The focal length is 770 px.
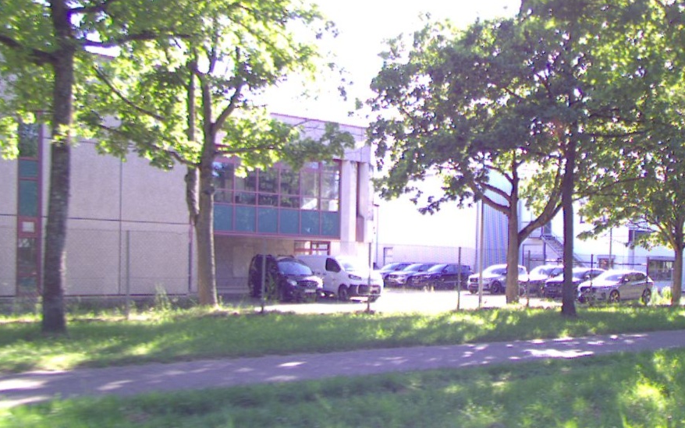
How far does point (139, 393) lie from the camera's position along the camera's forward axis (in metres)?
6.94

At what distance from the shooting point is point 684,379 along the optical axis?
9.01 metres

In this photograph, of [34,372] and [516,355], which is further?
[516,355]

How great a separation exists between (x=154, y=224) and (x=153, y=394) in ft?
67.9

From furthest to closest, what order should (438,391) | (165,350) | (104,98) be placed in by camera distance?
(104,98) > (165,350) > (438,391)

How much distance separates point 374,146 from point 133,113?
21.6 feet

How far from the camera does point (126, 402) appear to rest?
22.2ft

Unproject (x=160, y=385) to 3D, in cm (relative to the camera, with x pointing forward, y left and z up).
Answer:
(786, 183, -167)

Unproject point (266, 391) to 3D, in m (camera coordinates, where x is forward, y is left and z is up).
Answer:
(7.25, 0.71, -1.62)

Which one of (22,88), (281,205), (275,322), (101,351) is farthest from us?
(281,205)

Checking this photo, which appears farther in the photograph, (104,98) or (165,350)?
(104,98)

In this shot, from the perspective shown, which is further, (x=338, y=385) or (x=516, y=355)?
(x=516, y=355)

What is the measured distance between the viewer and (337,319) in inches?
593

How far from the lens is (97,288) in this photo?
25.9 meters

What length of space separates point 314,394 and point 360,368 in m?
2.10

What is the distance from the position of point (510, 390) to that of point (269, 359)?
3.45m

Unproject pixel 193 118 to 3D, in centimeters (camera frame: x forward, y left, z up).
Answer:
(1999, 373, 229)

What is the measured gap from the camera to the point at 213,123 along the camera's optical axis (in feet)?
58.1

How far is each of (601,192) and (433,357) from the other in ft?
53.9

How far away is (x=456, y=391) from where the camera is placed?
7.72 m

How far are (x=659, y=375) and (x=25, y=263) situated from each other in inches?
824

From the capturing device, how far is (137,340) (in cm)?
1113

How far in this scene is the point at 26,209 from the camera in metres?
24.9
